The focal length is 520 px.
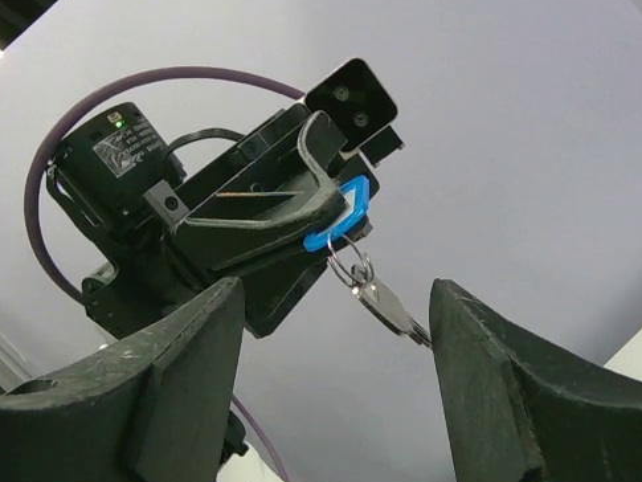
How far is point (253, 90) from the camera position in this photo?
0.746 metres

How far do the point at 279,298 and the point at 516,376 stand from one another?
0.407 ft

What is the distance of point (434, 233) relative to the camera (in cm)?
76.9

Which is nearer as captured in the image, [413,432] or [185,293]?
[185,293]

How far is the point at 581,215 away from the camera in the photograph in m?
0.777

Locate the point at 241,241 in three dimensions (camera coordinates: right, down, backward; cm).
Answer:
(-2.8, 0.0, -18.5)

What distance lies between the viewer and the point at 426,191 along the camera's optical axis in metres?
0.763

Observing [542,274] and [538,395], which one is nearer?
[538,395]

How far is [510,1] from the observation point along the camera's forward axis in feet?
2.445

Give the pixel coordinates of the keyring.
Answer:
(352, 220)

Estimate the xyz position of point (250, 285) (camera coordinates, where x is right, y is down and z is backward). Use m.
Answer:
(-0.026, 0.017, -0.198)

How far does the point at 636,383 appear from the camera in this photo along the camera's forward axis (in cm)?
7.4

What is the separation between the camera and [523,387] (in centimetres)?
7.6

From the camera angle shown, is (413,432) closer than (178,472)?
No

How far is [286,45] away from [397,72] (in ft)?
0.540

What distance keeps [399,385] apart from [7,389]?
556mm

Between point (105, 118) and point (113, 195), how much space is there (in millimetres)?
42

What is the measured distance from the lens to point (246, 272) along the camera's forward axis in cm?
19.4
